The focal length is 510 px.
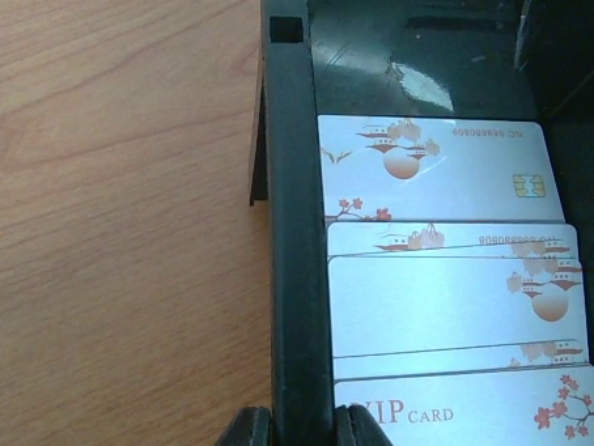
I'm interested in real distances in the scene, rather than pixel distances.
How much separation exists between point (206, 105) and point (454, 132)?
0.090 meters

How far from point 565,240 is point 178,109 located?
14.3 cm

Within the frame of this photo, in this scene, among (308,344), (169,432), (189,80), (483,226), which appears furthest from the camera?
(189,80)

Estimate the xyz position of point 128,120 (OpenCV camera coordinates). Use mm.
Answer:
(-60, -36, 185)

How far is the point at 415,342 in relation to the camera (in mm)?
154

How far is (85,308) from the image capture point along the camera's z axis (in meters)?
0.158

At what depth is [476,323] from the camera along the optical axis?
15.9 cm

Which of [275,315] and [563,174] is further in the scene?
[563,174]

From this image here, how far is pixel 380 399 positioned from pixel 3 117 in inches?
6.23

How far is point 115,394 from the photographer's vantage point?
0.488 ft

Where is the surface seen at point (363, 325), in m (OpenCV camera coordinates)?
(0.020, 0.031, 0.154)

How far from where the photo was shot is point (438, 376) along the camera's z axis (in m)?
0.152

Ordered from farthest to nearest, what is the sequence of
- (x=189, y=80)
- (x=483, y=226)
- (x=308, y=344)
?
(x=189, y=80)
(x=483, y=226)
(x=308, y=344)

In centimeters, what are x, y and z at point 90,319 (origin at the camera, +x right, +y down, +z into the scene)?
(-6.4, 3.0, 15.6)

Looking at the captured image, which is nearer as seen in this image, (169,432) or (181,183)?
(169,432)

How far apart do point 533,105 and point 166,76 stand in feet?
0.438

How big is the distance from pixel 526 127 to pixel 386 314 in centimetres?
9.0

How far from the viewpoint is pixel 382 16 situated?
0.482ft

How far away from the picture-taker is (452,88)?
0.176 m

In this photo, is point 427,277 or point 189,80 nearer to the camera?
point 427,277

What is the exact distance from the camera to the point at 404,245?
0.538 feet

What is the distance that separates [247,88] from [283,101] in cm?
10.0

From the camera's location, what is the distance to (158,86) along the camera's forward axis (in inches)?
7.56
